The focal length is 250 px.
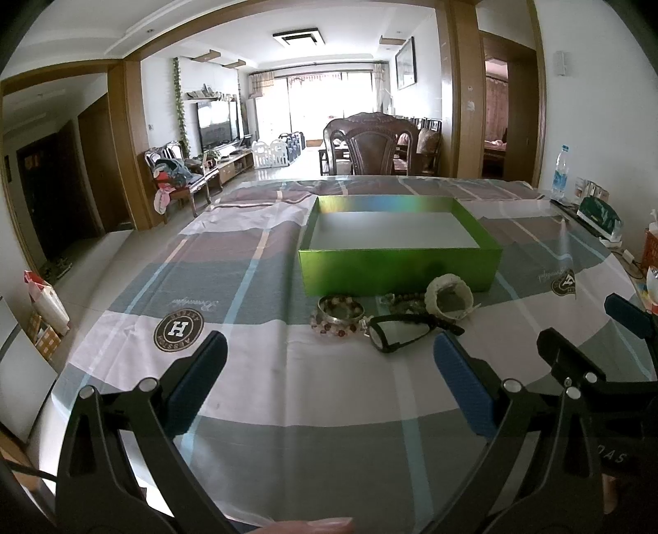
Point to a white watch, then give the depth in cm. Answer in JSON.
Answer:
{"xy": [450, 293], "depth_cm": 32.4}

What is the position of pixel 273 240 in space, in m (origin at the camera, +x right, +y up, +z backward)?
(-0.109, 0.038, -0.484)

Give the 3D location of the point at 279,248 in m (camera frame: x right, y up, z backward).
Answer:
(-0.092, 0.022, -0.456)

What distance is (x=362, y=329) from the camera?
0.957 feet

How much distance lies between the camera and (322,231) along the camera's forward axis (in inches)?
18.17

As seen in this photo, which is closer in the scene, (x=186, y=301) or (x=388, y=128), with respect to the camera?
(x=186, y=301)

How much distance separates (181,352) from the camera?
261mm

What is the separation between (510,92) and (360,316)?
3.82m

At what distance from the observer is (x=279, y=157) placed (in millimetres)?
4697

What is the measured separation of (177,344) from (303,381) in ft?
0.58

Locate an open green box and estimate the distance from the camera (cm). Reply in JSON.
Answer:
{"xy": [397, 271], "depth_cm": 31.2}

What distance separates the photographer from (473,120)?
5.974 ft

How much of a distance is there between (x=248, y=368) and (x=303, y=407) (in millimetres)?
77

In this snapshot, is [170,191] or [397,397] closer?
[397,397]

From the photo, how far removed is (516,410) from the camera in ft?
0.16

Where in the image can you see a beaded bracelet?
(340,309)

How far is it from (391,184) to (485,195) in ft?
1.04

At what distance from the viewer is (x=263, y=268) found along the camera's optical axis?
0.41 m

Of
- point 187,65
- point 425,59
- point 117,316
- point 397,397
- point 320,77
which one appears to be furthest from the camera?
point 320,77

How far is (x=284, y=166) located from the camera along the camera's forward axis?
473.5 centimetres
